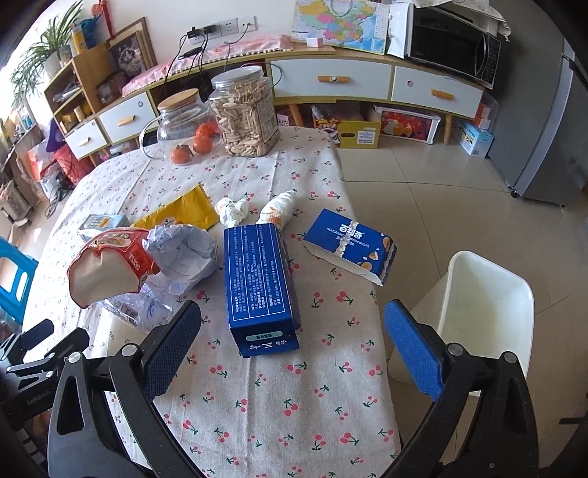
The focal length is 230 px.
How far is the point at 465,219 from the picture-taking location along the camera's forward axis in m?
0.65

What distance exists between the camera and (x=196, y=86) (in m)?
0.76

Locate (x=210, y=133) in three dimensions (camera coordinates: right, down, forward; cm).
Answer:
(-16.2, -20.7, 38.4)

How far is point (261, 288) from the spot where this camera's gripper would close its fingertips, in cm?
7.3

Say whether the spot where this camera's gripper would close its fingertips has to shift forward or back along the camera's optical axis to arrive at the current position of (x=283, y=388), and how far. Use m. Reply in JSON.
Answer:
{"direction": "forward", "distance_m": 0.051}

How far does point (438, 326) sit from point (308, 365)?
0.612 feet

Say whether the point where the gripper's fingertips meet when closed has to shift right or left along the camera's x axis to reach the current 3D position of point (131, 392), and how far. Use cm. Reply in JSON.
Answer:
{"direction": "left", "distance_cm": 5.0}

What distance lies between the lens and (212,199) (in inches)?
12.74

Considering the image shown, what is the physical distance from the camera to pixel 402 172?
0.80m

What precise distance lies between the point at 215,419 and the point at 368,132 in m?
0.98

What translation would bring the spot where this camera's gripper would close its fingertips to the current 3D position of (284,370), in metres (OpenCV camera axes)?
(-0.010, 0.088, 0.061)

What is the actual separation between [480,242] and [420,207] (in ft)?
0.86

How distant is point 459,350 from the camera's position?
0.06 meters

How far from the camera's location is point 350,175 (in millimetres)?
793

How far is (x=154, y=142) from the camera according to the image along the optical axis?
91.2 centimetres

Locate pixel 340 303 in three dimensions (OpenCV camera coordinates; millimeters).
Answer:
(49, 67, 230)

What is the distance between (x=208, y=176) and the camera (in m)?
0.36

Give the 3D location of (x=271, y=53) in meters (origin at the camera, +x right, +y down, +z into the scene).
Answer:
(-0.082, -0.685, 0.623)

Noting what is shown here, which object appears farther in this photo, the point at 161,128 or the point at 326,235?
the point at 161,128

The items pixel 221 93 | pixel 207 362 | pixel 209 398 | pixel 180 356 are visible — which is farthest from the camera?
pixel 221 93

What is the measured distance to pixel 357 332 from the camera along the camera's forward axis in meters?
0.21

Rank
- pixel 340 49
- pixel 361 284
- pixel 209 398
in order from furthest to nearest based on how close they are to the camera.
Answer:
1. pixel 340 49
2. pixel 361 284
3. pixel 209 398

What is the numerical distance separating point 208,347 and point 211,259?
3.69 inches

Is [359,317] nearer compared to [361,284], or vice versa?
[359,317]

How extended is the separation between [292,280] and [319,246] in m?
0.05

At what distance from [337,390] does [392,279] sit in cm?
44.8

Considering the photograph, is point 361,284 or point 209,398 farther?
point 361,284
